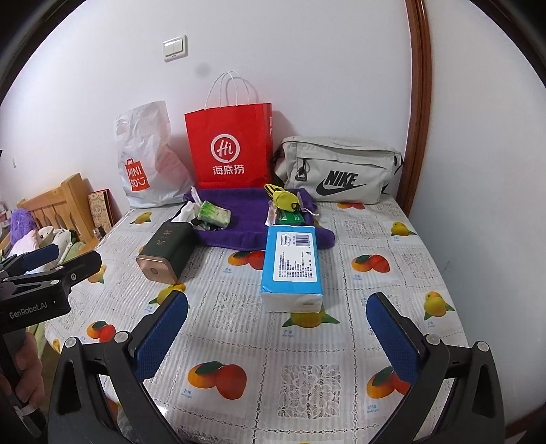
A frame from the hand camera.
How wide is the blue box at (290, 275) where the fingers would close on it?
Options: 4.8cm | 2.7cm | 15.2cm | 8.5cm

8.5cm

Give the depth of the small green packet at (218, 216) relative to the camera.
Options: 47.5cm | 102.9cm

47.5cm

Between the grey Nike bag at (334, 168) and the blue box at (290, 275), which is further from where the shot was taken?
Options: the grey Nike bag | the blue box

the grey Nike bag

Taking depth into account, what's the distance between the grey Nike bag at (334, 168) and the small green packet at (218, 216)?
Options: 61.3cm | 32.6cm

32.6cm

